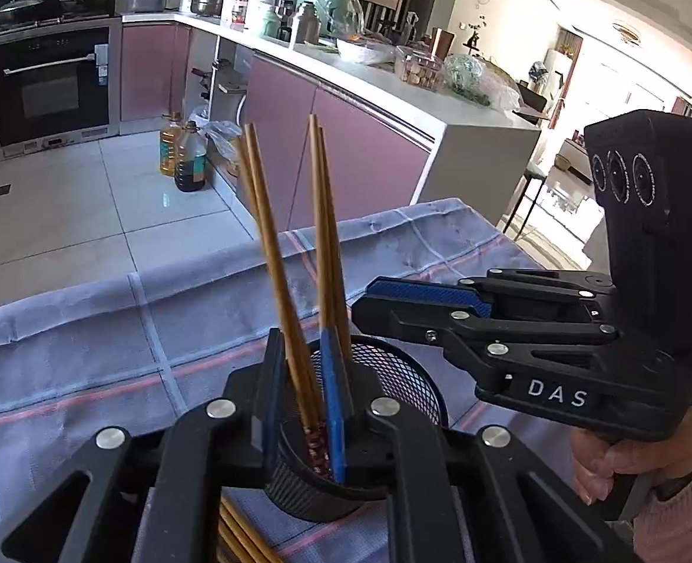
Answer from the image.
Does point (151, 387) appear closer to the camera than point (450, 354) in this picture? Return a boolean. False
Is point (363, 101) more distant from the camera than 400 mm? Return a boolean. True
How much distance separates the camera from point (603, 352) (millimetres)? About 107 mm
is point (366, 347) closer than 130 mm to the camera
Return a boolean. False
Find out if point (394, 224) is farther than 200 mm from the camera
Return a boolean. True
